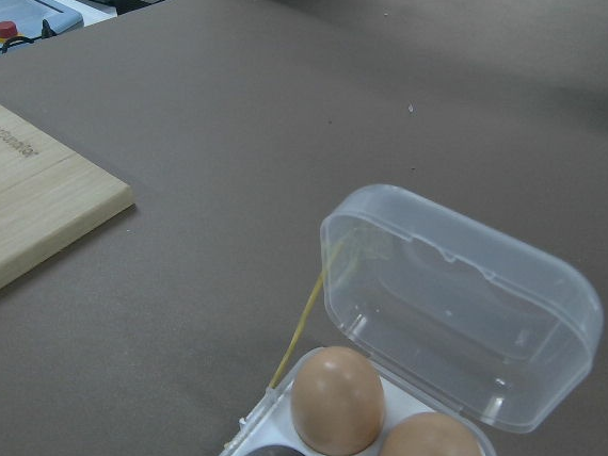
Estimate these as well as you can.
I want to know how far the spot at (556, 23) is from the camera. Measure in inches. Maybe 26.2 inches.
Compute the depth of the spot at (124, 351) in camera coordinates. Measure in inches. Maybe 11.2 inches.
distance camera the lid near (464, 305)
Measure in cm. The depth is 22.1 centimetres.
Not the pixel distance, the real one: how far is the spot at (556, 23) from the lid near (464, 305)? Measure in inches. Roughly 24.0 inches.
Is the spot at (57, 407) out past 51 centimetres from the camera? no
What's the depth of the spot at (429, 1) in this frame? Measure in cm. About 70.8 centimetres from the camera.
